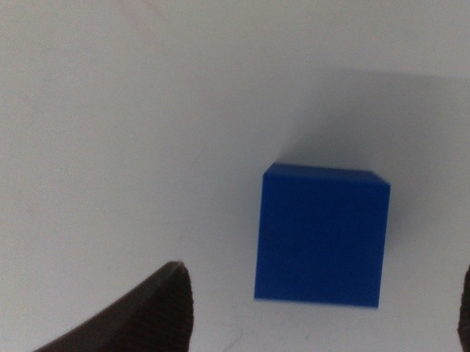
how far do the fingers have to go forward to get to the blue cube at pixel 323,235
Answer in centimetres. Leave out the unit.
4.9
